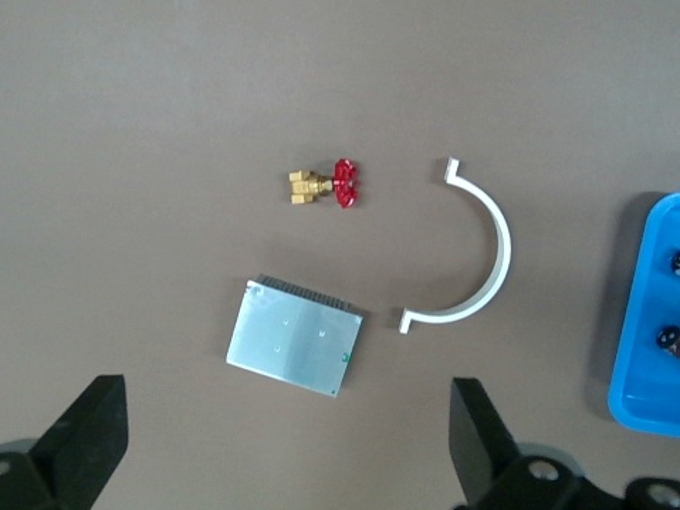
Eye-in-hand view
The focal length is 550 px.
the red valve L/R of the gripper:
Right.
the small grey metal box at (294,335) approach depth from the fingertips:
43 centimetres.
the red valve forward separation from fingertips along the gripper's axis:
41 centimetres.
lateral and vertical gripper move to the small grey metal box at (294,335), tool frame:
Left by 2 centimetres and down by 12 centimetres.
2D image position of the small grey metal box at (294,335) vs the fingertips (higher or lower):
Higher.
